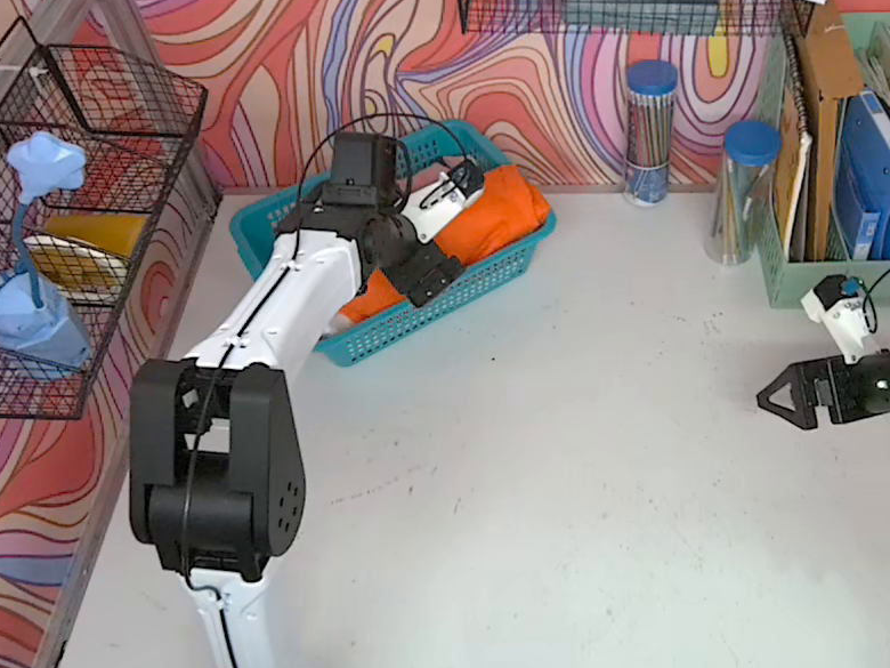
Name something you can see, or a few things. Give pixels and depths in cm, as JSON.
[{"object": "brown cardboard folder", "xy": [828, 53], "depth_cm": 90.3}, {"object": "yellow roll in basket", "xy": [80, 255], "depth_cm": 71.5}, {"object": "blue folder", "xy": [881, 186], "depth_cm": 97.2}]
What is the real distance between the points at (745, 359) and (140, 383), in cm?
72.4
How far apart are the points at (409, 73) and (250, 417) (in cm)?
69.7
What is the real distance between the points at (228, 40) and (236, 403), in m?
0.71
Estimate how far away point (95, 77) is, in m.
0.96
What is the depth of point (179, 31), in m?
1.05
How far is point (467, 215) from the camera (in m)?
0.89
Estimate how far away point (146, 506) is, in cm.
52.2
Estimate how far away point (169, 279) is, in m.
1.16
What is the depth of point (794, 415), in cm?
83.8
